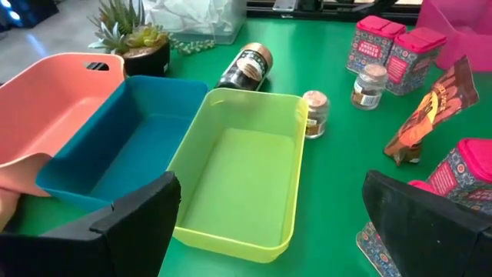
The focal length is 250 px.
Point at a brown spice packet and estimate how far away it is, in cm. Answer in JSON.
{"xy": [451, 96], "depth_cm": 23.4}
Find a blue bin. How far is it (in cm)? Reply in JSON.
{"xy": [115, 157], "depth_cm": 33.7}
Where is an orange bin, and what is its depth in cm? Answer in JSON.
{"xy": [54, 95], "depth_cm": 38.2}
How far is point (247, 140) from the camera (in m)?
0.34
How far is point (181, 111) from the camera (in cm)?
37.3
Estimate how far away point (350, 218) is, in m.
0.27
